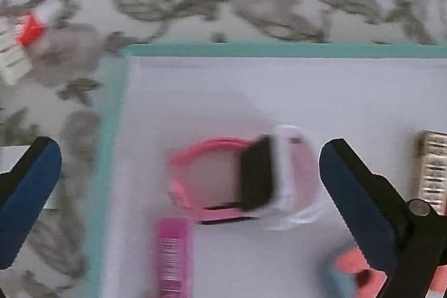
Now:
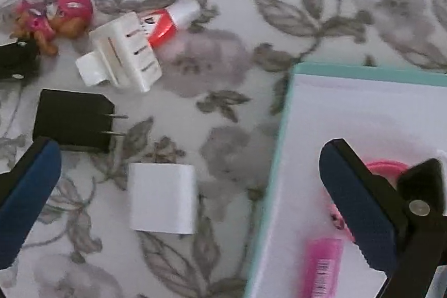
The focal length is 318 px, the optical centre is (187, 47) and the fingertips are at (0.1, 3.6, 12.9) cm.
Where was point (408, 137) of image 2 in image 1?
[265, 113]
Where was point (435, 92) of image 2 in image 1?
[301, 64]
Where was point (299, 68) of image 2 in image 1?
[132, 51]
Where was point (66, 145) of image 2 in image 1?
out of view
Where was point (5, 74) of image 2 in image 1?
out of view
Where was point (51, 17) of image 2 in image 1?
out of view
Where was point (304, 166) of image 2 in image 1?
[147, 146]
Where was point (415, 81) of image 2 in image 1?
[272, 55]
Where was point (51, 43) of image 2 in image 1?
out of view
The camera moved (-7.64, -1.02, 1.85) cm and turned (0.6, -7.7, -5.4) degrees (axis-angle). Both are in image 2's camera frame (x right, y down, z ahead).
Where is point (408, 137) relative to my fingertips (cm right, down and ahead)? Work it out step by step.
Match in image 1: (265, 113)
Lens distortion: too large to triangulate
Depth: about 16.6 cm
Right of the camera: about 14.4 cm
Down from the camera: about 5.9 cm
Offset = (right, down, depth) - fingertips = (14.4, 5.9, 16.6) - (0.1, 3.6, 12.9) = (14.3, 2.3, 3.7) cm
Between the fingers? no
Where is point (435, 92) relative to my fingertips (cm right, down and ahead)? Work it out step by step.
Match in image 1: (301, 64)
Lens distortion: too large to triangulate
Depth: about 16.6 cm
Right of the camera: about 16.8 cm
Down from the camera: about 3.0 cm
Offset = (right, down, depth) - fingertips = (16.8, 3.0, 16.6) - (0.1, 3.6, 12.9) = (16.7, -0.6, 3.7) cm
Between the fingers? no
